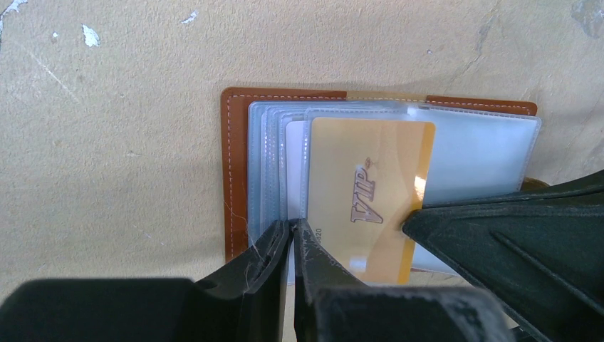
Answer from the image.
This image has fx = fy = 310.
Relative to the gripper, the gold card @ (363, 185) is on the right.
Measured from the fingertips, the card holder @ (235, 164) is 0.04 metres away.
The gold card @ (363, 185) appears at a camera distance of 0.14 metres.
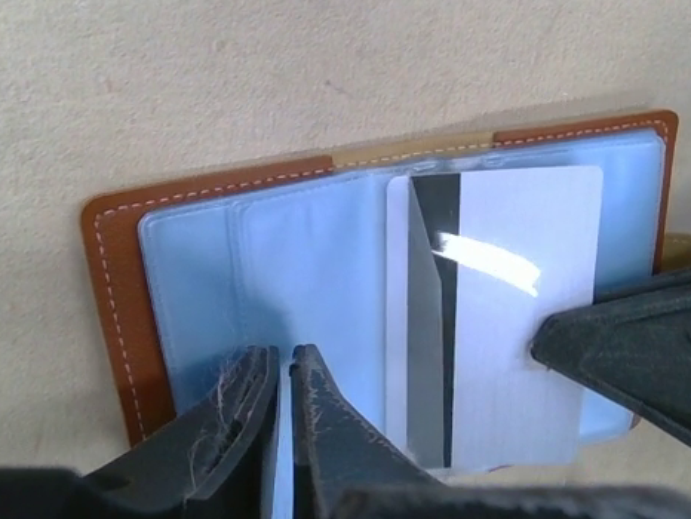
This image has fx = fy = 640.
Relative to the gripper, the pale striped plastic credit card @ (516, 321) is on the right.
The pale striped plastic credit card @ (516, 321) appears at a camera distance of 0.17 metres.
